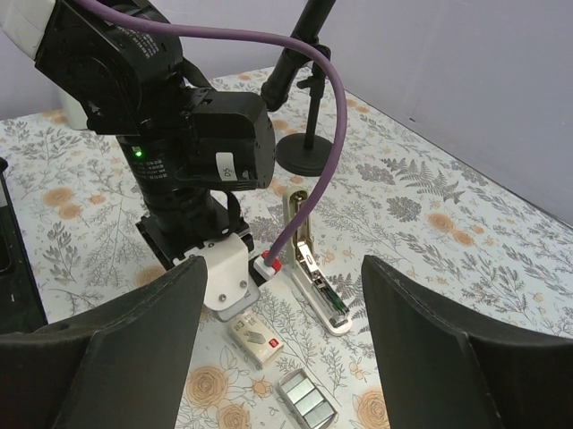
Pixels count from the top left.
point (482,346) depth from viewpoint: 59 mm
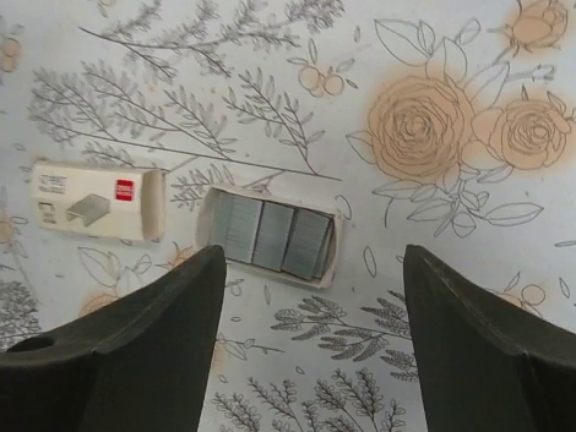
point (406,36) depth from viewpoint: 180 mm
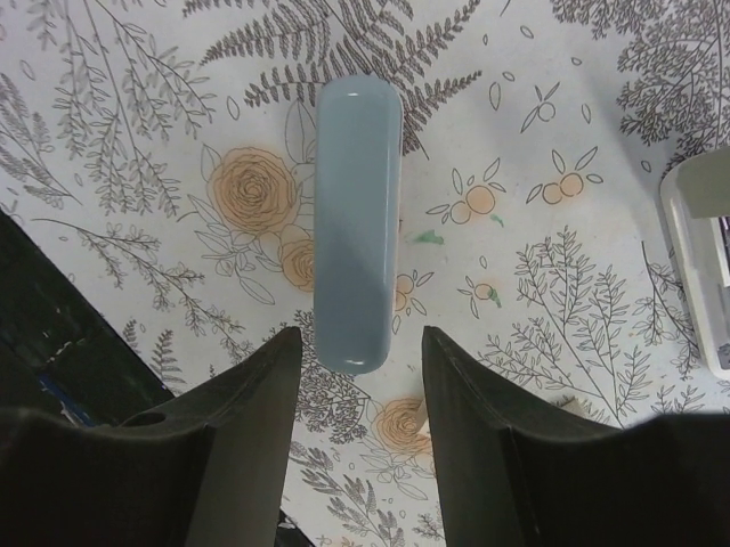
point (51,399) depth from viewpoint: 263 mm
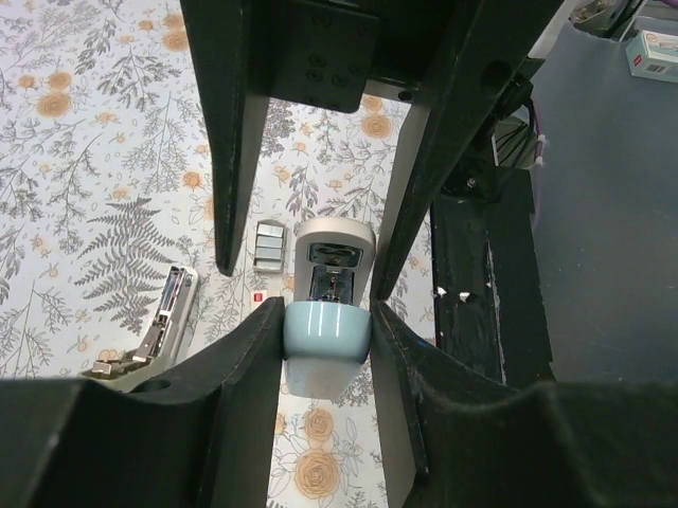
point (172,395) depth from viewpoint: 64 mm
